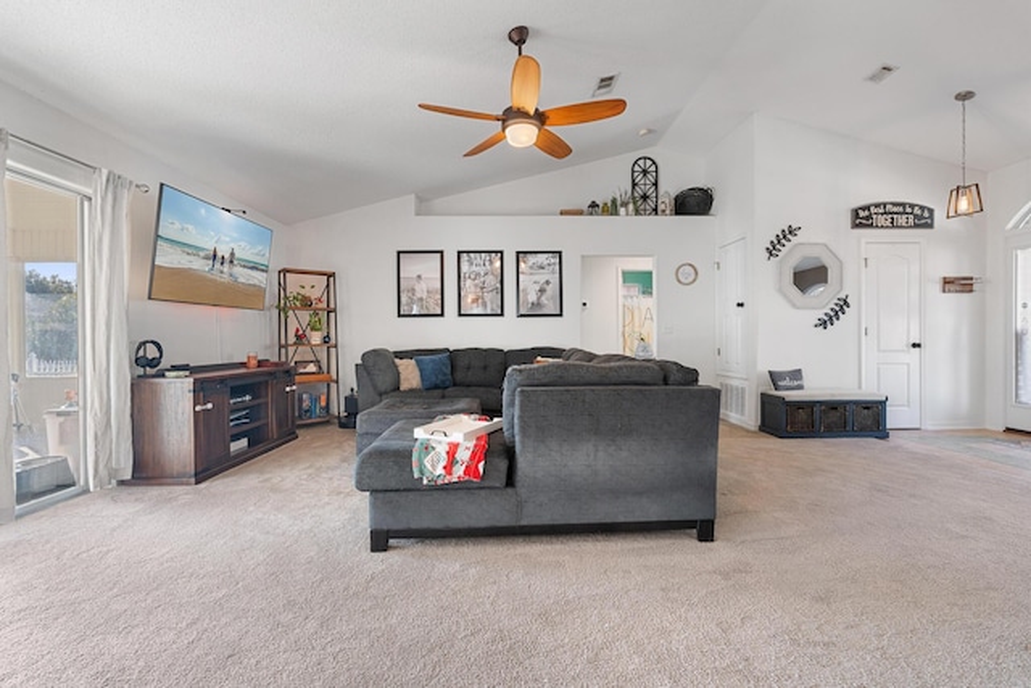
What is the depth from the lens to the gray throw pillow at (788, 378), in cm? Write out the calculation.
Edges: (770, 381), (803, 379)
Physical size across the line of sight ≈ 35.6 cm
Size in pixels = √((803 − 770)² + (381 − 379)²) = 33 px
Focal length ≈ 490 px
Depth = focal length × physical size ÷ size in pixels = 490 × 35.6 ÷ 33 = 528.6 cm
